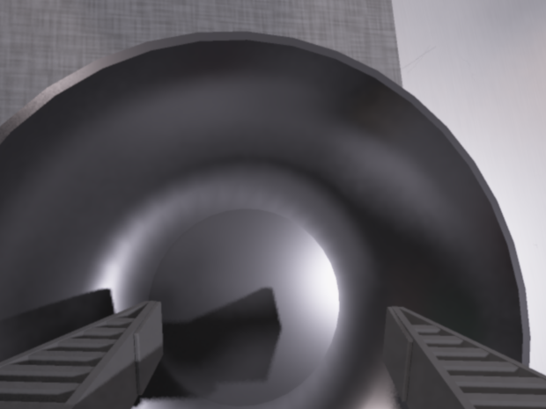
### Which is closer: the bowl @ x=247, y=223, the point at x=392, y=38?
(1) the point at x=392, y=38
(2) the bowl @ x=247, y=223
2

### Range to the point at x=318, y=354?
(1) 141mm
(2) 232mm
1

### At what distance from the camera does the point at x=404, y=99 appear?
(1) 231mm
(2) 124mm
2

### If I'm looking through this camera, how far away is the point at x=412, y=291?
(1) 142mm
(2) 95mm
1

### Is the gap between the camera and the point at x=25, y=388 smaller than 92mm?
(1) No
(2) Yes
2

### I'm wondering how far the point at x=318, y=354 is from the bowl @ x=247, y=223.
(1) 206mm
(2) 59mm
(3) 385mm
(4) 110mm
2

